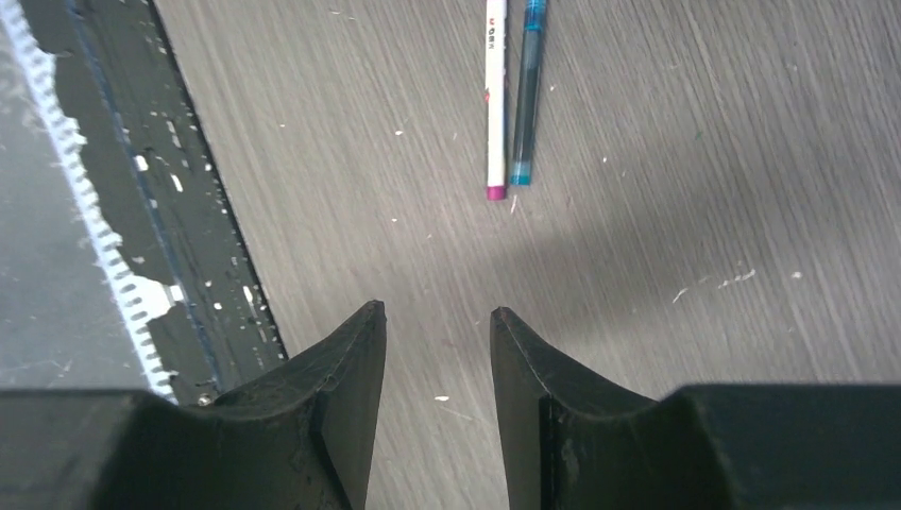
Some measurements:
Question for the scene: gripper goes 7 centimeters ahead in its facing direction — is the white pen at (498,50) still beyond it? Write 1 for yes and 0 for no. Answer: 1
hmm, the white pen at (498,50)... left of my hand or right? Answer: right
